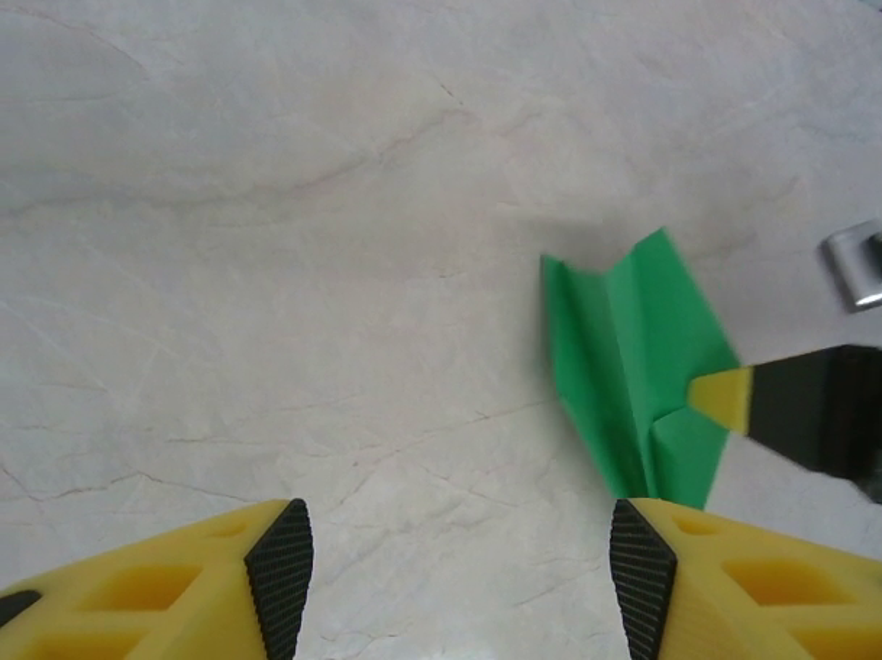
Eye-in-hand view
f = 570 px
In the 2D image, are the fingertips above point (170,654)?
Yes.
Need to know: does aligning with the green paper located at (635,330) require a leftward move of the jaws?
No.
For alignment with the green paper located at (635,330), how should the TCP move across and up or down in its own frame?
0.10 metres right, then 0.07 metres down.
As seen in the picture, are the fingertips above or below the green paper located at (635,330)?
Below.
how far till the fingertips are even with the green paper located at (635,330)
0.21 metres.
